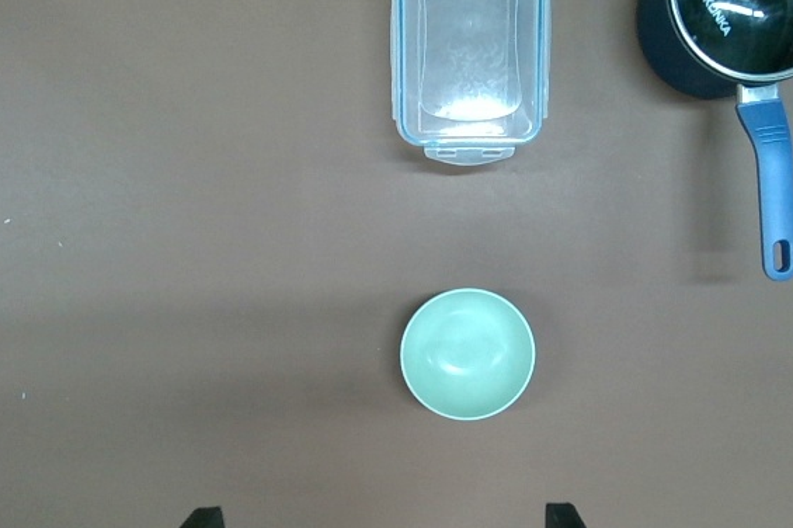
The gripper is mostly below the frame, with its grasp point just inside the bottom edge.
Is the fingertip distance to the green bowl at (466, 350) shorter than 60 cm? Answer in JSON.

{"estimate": true}

